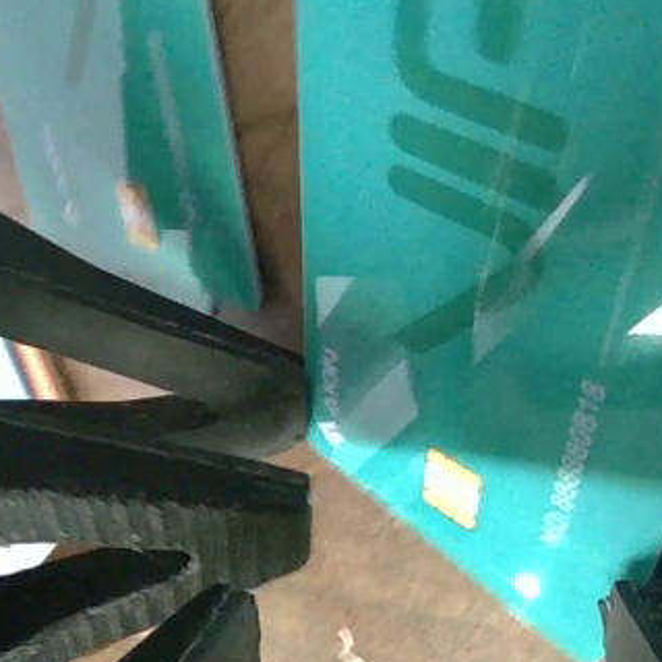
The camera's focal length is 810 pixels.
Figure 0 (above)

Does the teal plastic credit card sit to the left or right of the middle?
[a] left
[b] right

[b] right

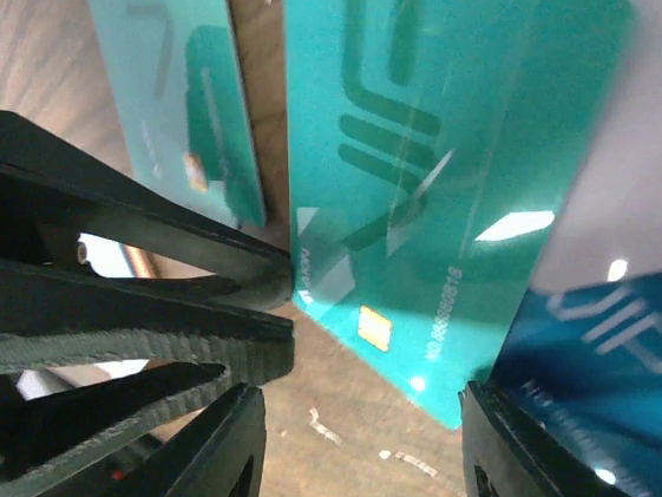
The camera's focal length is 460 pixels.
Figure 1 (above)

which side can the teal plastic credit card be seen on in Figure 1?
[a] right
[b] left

[a] right

